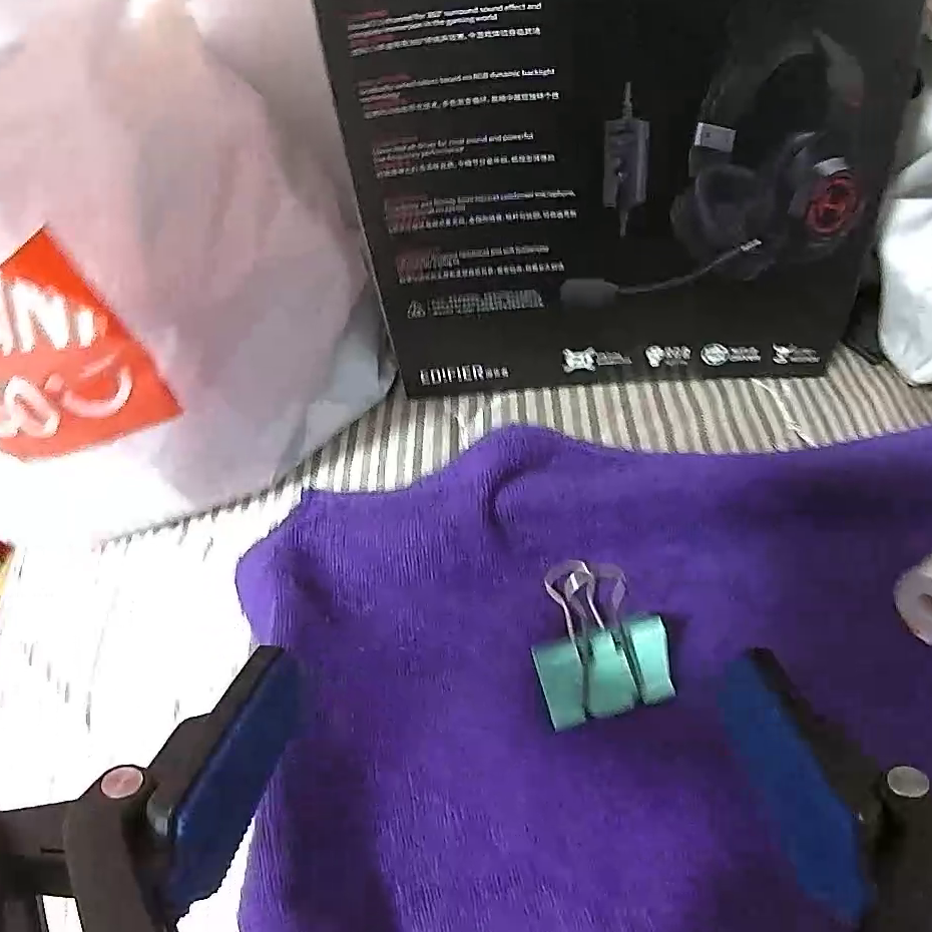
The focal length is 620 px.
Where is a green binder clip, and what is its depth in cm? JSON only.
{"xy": [610, 663], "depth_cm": 18.6}
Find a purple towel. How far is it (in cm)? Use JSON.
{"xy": [476, 899], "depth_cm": 15.8}
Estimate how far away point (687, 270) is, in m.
0.231
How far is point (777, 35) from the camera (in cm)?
14.9
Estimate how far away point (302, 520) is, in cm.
20.8
